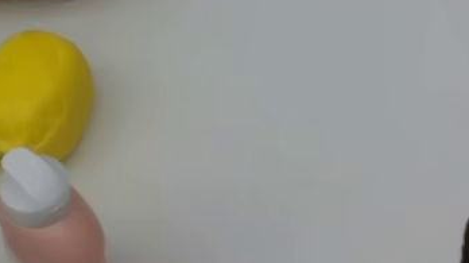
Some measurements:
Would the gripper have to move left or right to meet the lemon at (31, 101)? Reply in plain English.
Relative to the gripper, the lemon at (31, 101) is on the left.
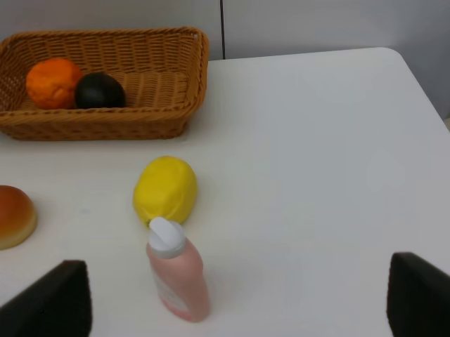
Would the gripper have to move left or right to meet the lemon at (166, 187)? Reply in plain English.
Relative to the gripper, the lemon at (166, 187) is on the left.
